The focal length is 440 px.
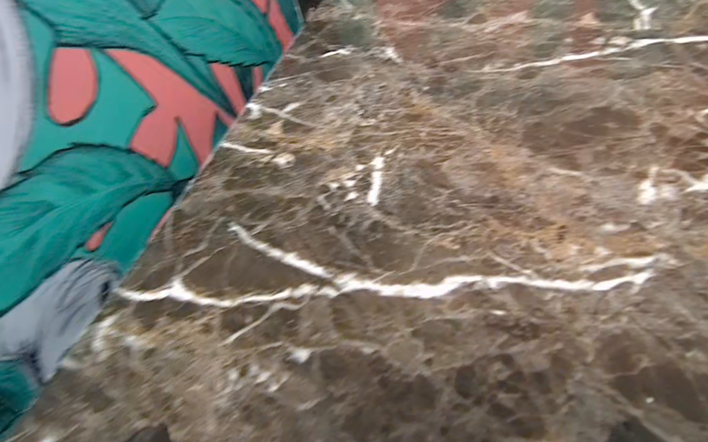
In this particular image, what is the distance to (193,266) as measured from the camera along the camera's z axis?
271mm

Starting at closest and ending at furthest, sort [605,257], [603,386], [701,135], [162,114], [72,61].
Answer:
[603,386] → [605,257] → [701,135] → [72,61] → [162,114]

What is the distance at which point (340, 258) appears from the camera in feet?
0.815

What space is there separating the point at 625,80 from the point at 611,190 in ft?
0.317

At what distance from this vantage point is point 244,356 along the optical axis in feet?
0.747

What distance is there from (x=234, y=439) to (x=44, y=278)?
0.550ft

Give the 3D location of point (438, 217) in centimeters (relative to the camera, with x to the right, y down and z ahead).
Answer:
(4.9, -0.3, 25.0)

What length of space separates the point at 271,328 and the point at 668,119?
254 millimetres

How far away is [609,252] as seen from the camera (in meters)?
0.210

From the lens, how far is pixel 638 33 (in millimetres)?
303

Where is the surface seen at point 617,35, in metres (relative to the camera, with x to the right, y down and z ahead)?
(0.195, -0.128, 0.308)

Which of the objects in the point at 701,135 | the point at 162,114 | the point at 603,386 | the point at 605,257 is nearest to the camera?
the point at 603,386

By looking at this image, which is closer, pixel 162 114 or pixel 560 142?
pixel 560 142

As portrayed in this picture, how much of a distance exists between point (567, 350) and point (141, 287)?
0.230 m

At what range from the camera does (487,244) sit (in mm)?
231

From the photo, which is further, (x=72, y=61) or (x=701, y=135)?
(x=72, y=61)

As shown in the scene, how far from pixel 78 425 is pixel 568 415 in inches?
8.75

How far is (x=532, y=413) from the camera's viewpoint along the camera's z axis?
177 mm

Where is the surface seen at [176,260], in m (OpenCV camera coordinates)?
(-0.105, 0.021, 0.275)

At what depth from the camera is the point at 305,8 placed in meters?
0.497

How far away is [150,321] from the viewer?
9.98 inches

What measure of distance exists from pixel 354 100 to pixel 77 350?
22.9 centimetres

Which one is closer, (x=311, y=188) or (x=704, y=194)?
(x=704, y=194)
